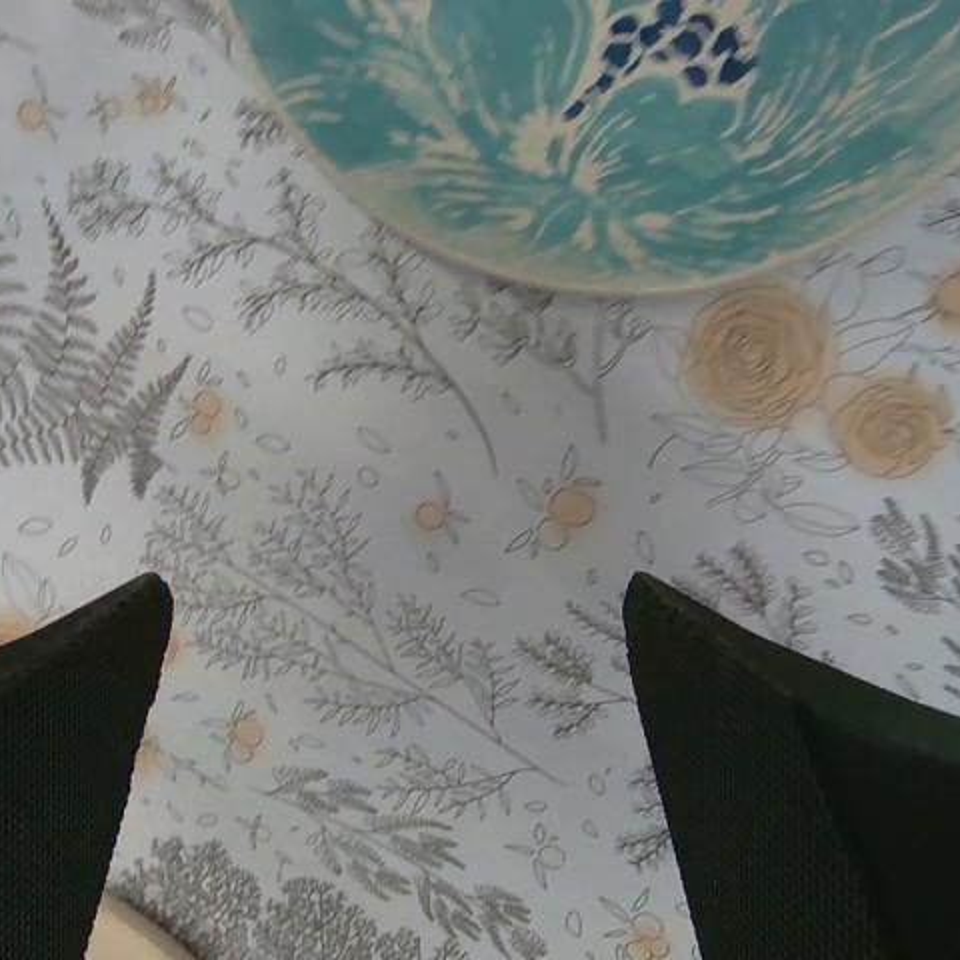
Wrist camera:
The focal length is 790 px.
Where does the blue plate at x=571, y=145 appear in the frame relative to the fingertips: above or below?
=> Above
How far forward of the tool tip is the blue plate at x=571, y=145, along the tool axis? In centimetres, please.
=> 12.0 cm
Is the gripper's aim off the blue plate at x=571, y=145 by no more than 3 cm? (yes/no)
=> No
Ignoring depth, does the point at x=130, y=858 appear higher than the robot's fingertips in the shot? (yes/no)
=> No
